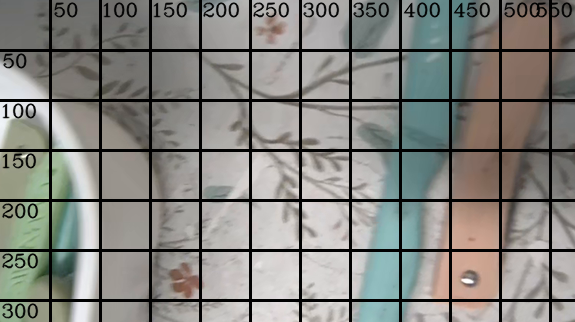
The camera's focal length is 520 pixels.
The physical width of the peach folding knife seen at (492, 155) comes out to 2.2cm.
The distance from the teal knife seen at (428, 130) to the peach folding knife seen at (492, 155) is 2.4cm.
